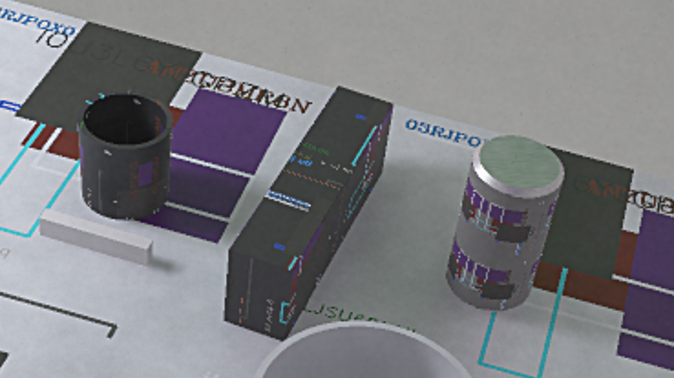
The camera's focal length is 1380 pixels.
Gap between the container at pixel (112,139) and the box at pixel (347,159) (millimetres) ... 89 mm
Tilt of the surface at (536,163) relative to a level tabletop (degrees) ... 0°
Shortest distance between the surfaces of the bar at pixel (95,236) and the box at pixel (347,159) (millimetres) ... 72 mm
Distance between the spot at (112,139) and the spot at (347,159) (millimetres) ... 189 mm
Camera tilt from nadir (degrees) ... 49°
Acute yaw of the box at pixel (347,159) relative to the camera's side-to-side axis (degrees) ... 69°
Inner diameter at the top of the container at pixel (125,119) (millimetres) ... 60 mm
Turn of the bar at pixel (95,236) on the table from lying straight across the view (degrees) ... 17°
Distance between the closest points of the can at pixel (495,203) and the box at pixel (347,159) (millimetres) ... 83 mm
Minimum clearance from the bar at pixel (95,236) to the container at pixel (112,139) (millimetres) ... 25 mm
